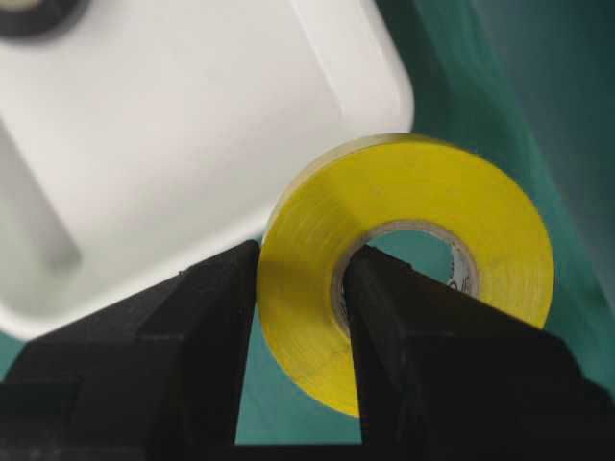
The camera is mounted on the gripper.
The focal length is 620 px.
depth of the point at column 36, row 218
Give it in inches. 12.3 in
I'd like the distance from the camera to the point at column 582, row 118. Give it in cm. 37.4 cm
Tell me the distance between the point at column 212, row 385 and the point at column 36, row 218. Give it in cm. 23.7 cm
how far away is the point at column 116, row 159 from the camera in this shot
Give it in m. 0.318 m
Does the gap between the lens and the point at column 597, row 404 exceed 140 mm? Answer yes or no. no
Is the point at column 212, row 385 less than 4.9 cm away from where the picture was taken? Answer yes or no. no
